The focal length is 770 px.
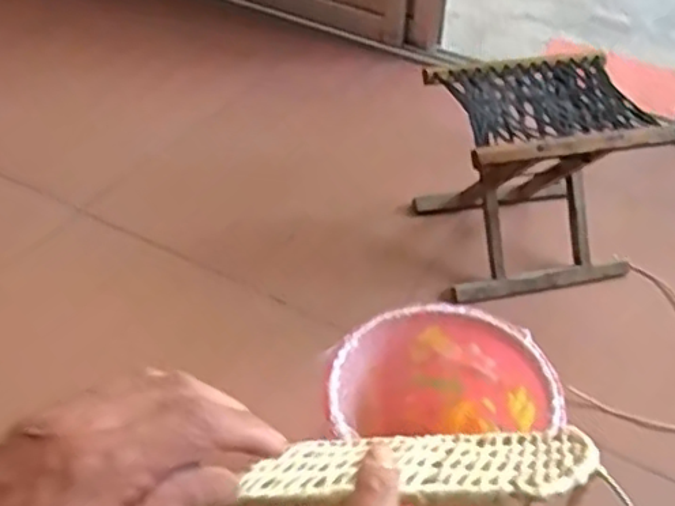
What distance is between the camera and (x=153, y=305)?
1.287m

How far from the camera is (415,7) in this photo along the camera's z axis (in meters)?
1.745

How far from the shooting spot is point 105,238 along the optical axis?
1.334m

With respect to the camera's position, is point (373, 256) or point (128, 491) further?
point (373, 256)

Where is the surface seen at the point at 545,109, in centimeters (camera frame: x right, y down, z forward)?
(31.8, -22.0, 116.7)

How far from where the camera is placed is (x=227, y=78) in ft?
5.706

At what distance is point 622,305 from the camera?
3.926 feet

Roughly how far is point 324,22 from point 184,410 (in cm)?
162.9

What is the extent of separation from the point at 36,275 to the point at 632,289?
97.4 cm

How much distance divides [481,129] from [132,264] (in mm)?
620

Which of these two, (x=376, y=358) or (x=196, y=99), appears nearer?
(x=376, y=358)

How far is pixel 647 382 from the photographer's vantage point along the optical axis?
42.63 inches

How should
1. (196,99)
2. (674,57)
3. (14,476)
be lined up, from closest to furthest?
(14,476)
(196,99)
(674,57)

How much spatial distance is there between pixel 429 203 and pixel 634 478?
1.958ft

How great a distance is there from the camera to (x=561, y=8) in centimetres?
231.9

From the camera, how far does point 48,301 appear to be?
126.1 cm

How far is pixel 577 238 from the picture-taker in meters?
1.283

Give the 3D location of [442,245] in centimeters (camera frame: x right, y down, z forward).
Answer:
(18.7, -1.3, 135.5)

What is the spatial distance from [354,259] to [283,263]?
12.2 cm

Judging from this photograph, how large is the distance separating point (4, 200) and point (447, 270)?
787 millimetres

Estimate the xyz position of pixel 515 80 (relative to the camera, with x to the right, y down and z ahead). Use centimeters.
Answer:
(27.9, -27.0, 119.7)

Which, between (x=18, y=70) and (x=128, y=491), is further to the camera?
(x=18, y=70)

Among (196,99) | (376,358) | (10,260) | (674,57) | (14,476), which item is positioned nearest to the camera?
(14,476)
